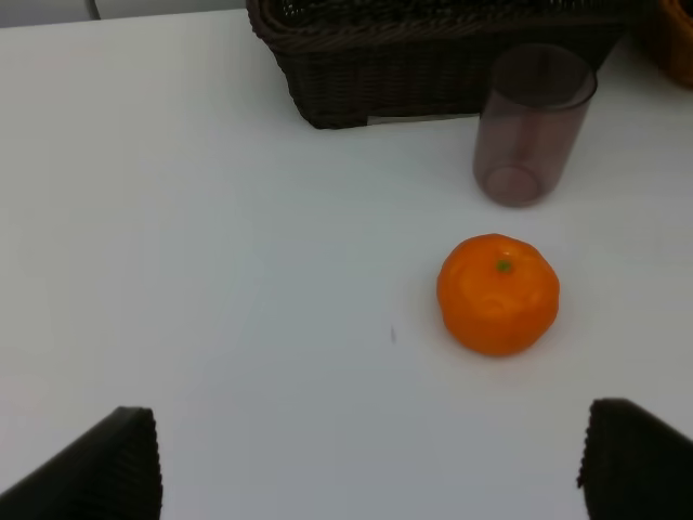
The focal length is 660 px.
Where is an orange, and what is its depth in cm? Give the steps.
Location: (498, 295)
Opposite edges: (452, 251), (538, 336)
Apparent size = sqrt((538 - 452)^2 + (336 - 251)^2) = 121 px
Actual size ≈ 7.4 cm
Depth = focal length * actual size / apparent size = 660 * 7.4 / 121 = 40.4 cm
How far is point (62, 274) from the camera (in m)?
0.468
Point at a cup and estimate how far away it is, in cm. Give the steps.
Location: (533, 126)
Opposite edges: (496, 202), (557, 46)
Apparent size = sqrt((557 - 496)^2 + (202 - 46)^2) = 168 px
Actual size ≈ 11.4 cm
Depth = focal length * actual size / apparent size = 660 * 11.4 / 168 = 44.8 cm
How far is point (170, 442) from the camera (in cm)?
39.5
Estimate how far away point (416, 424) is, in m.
0.399
